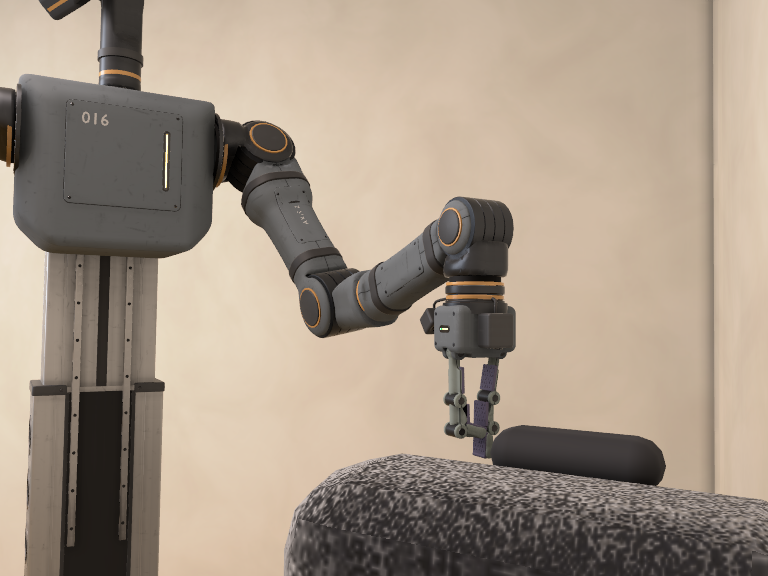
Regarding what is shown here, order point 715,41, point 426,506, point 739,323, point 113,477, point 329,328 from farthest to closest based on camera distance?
point 715,41, point 739,323, point 113,477, point 329,328, point 426,506

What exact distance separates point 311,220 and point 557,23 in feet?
4.750

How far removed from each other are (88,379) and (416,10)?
5.448 ft

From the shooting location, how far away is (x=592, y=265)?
2116mm

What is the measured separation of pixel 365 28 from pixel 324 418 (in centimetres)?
129.3

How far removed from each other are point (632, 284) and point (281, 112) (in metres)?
1.275

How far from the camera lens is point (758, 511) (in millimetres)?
519

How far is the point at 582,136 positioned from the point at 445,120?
42.7 centimetres

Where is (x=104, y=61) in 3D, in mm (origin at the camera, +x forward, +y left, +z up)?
(1062, 416, 337)

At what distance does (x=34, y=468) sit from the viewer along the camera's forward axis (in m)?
1.117

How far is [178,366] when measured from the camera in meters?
2.505

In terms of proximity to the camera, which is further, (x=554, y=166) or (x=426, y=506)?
(x=554, y=166)

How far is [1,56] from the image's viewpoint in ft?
9.162

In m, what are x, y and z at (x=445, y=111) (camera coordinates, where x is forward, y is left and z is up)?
(2.266, -0.195, 0.561)

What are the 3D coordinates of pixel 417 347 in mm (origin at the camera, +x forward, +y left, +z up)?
(2259, -106, -189)

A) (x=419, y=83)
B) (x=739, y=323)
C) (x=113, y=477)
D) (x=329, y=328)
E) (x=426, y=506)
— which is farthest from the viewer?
(x=419, y=83)

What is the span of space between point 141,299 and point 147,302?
0.011m

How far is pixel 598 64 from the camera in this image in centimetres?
213.6

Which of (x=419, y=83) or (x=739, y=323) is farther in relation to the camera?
(x=419, y=83)

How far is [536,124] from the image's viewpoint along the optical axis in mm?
2181

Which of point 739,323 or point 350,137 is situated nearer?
point 739,323

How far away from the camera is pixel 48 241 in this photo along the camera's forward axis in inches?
38.18

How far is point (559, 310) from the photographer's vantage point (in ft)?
7.013
